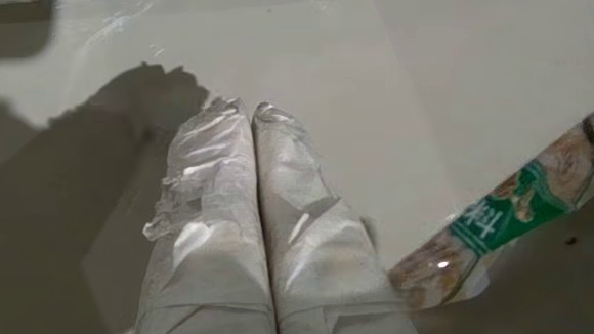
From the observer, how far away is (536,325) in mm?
472

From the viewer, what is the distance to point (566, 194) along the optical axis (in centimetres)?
49.2

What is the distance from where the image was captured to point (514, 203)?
462 millimetres

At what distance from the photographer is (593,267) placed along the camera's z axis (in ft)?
1.588

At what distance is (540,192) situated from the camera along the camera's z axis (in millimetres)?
474
